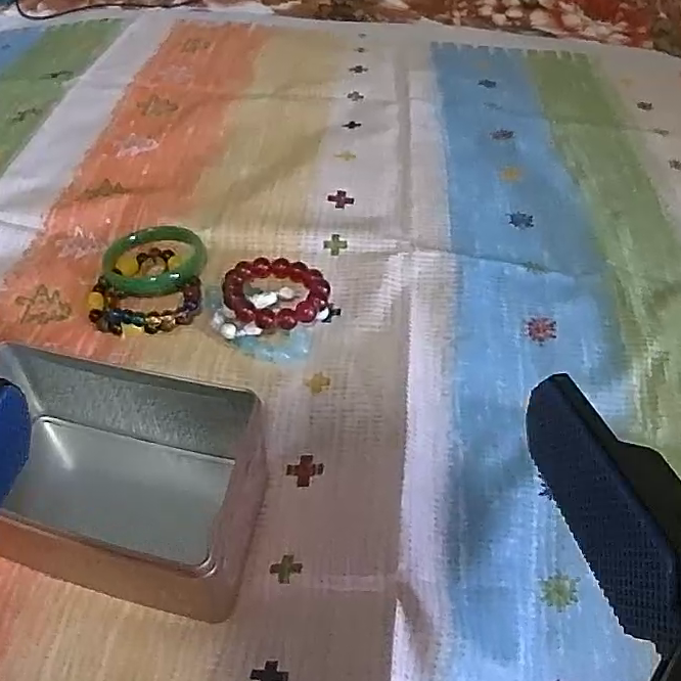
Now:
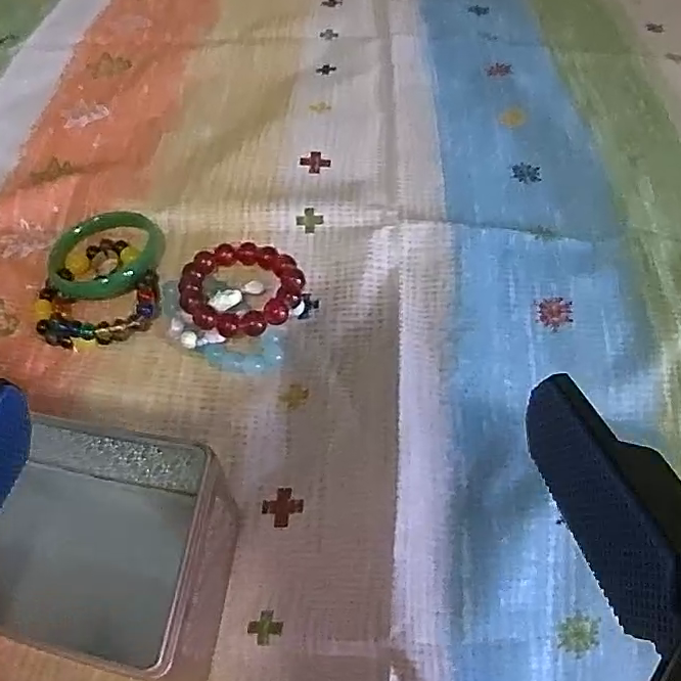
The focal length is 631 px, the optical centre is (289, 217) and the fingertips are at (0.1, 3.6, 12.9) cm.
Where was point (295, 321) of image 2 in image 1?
[320, 323]
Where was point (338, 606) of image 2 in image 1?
[351, 551]
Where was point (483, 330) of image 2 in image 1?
[479, 340]
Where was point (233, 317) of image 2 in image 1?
[270, 313]
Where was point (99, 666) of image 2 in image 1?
[130, 599]
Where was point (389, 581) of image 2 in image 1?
[396, 528]
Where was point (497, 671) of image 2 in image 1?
[488, 612]
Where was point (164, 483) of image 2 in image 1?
[203, 441]
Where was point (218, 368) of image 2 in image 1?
[251, 357]
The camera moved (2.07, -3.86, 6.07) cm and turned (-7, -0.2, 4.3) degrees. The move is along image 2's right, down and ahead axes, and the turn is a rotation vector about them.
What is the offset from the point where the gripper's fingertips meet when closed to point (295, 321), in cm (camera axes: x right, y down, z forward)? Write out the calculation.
Same point in image 1: (320, 323)
Lens distortion: small
Without the rotation = (320, 323) rotated by (7, 0.2, -4.3) degrees = (327, 242)
Disparity in y = 242 - 321 = -79 px
Pixels from centre = 242 - 217 = 25 px
Depth = (focal length · move down - pixels from centre · move ahead) / disparity = (631 · (-3.86) - 25 · 6.07) / (-79) = (-2435.66 - 151.75) / (-79) = -2587.41 / (-79) = 32.8 cm
Right of the camera = (x - centre x) · depth / focal length = (295 - 289) · 32.8 / 631 = 0.3 cm
Down from the camera = (y - centre y) · depth / focal length = (321 - 217) · 32.8 / 631 = 5.4 cm
Offset = (right, down, depth) - fingertips = (0.3, 5.4, 32.8) - (0.1, 3.6, 12.9) = (0.2, 1.8, 19.9) cm
Between the fingers? no
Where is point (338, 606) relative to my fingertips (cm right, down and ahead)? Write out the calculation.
Same point in image 1: (351, 551)
Lens distortion: too large to triangulate
Depth ≈ 22.1 cm
Right of the camera ≈ 2.0 cm
Down from the camera ≈ 15.9 cm
Offset = (right, down, depth) - fingertips = (2.0, 15.9, 22.1) - (0.1, 3.6, 12.9) = (1.9, 12.3, 9.2) cm
Between the fingers? no
